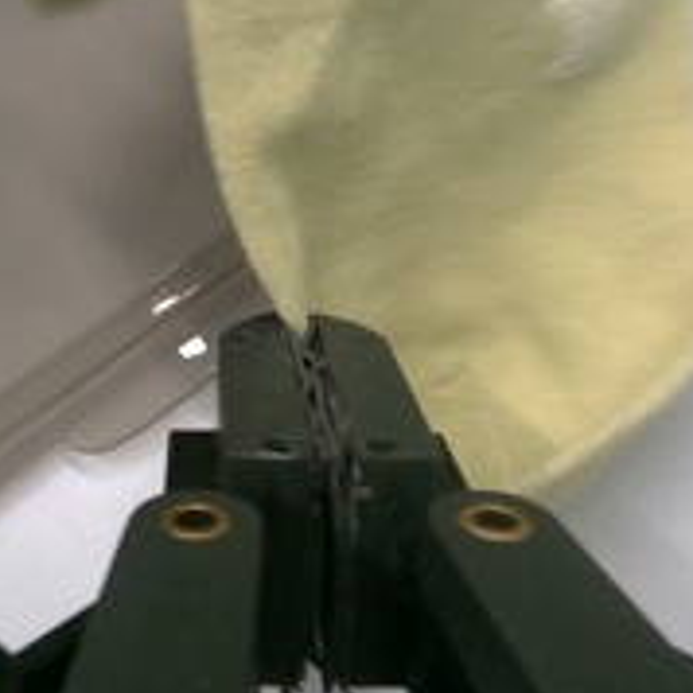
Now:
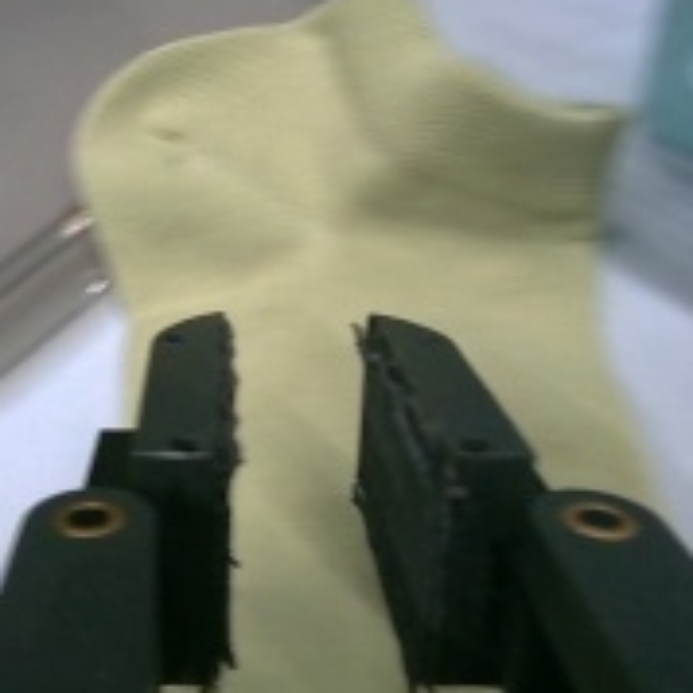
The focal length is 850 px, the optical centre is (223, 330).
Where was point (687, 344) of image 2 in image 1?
out of view
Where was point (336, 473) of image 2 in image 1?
hidden
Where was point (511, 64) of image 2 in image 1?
out of view
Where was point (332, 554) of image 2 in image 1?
hidden
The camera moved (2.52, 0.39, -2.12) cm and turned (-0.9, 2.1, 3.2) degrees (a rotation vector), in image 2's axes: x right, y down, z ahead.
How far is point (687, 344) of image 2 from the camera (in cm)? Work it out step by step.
Match in image 1: out of view, so can't triangulate
Depth by eye ≈ 13.1 cm
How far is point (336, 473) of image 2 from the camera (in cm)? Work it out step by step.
Match in image 1: hidden, so can't triangulate
Depth by eye ≈ 12.8 cm
